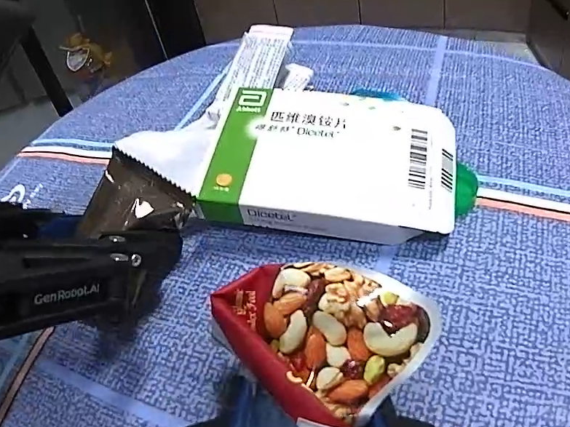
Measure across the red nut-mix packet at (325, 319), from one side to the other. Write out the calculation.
True size ≈ 4.4 cm
Edges: (262, 383), (374, 272)
Size in the image = sqrt((374 - 262)^2 + (383 - 272)^2) = 158 px
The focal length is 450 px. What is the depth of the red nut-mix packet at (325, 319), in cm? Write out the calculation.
Distance from the camera = focal length * true size / size in the image = 450 * 4.4 / 158 = 12.5 cm
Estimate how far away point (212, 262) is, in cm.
22.1
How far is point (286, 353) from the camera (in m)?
0.120
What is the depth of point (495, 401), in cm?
15.6
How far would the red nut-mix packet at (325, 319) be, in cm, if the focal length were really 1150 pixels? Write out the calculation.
Distance from the camera = focal length * true size / size in the image = 1150 * 4.4 / 158 = 32.0 cm
